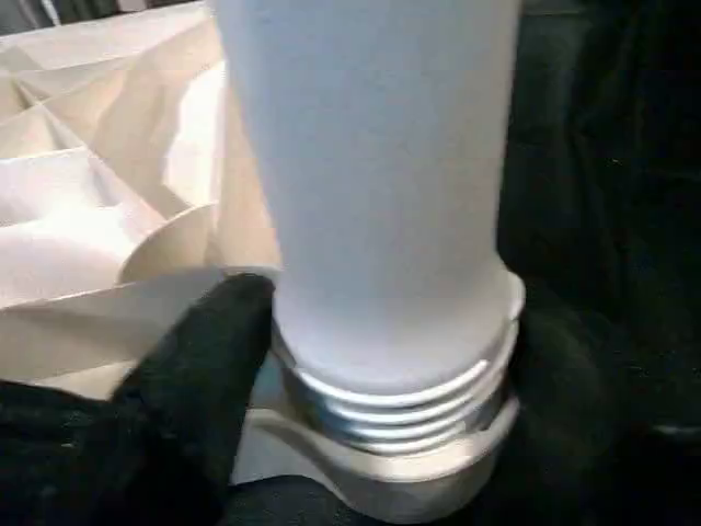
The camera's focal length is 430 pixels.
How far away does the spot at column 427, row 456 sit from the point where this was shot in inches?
3.0 inches
